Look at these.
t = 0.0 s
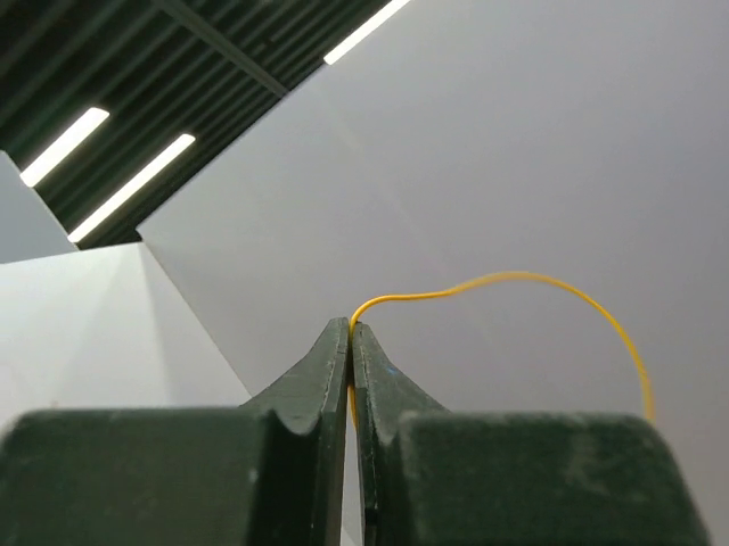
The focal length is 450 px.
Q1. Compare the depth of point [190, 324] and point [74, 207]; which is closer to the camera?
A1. point [190, 324]

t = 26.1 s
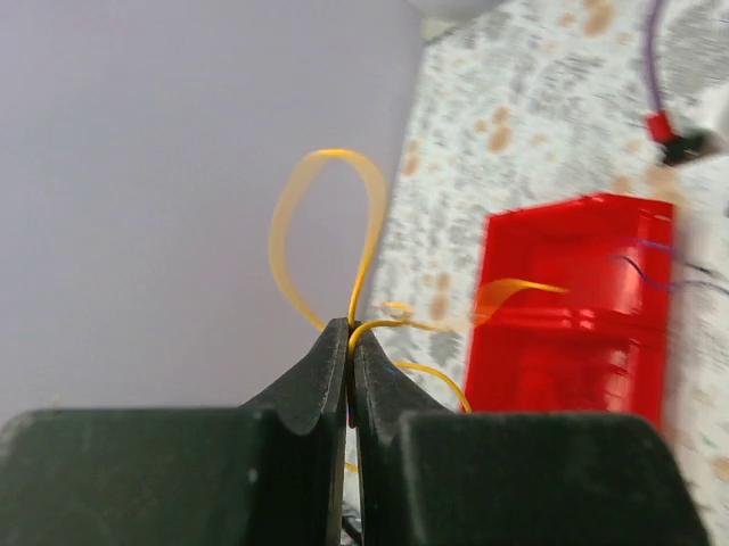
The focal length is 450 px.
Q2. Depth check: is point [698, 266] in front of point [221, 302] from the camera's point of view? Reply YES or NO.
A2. YES.

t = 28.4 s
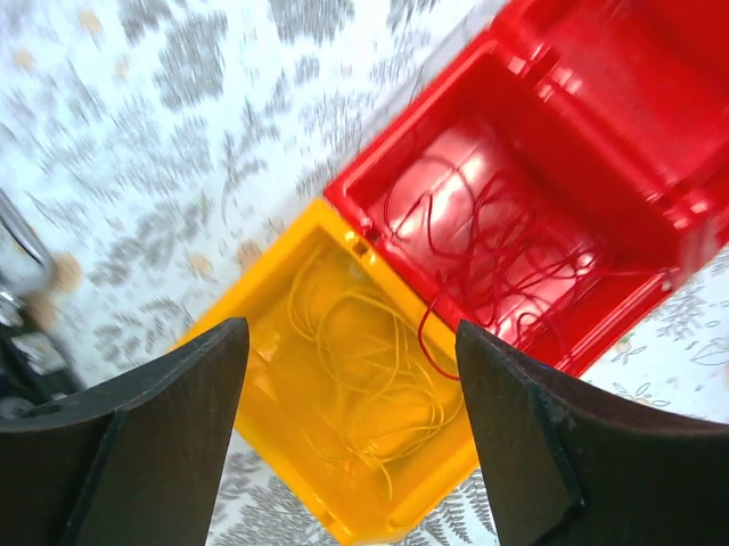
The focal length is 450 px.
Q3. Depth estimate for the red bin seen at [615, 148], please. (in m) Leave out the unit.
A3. 0.21

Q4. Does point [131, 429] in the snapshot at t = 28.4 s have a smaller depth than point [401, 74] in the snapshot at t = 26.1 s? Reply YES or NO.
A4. YES.

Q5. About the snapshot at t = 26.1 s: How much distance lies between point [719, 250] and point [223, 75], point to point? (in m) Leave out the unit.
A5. 0.65

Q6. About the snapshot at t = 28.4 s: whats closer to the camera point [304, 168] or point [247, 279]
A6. point [247, 279]

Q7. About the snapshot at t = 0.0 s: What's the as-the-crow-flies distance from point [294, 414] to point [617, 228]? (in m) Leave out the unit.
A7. 0.66

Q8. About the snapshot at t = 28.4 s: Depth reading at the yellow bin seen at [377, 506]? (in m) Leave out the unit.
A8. 0.27

